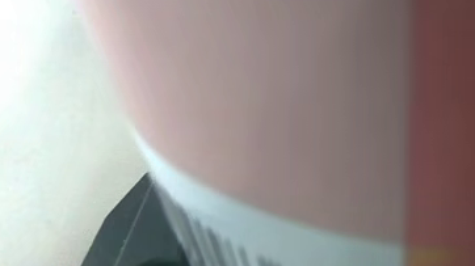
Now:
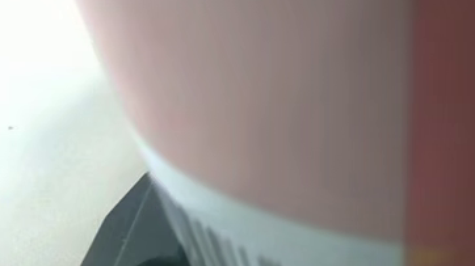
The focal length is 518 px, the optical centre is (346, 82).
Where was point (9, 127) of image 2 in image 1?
out of view
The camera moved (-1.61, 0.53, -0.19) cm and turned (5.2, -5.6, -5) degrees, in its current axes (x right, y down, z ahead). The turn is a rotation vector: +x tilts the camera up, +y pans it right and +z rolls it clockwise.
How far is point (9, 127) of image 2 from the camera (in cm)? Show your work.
Same point in image 1: out of view, so can't triangulate
Depth ≈ 13.9 cm
